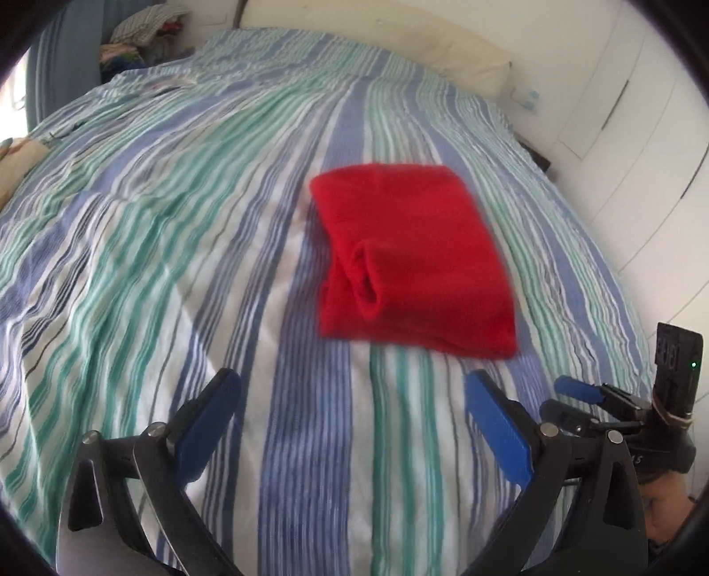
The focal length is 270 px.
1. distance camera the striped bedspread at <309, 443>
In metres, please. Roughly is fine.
Around 0.14 metres.
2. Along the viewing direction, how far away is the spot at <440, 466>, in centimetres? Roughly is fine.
Roughly 15 centimetres from the viewpoint.
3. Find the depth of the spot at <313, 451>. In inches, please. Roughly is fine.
5 inches, roughly.
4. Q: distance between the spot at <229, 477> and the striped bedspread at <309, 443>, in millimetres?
Roughly 53 millimetres in a straight line.
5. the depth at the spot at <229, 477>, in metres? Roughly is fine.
Maybe 0.12 metres.
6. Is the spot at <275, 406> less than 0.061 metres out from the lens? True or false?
False.
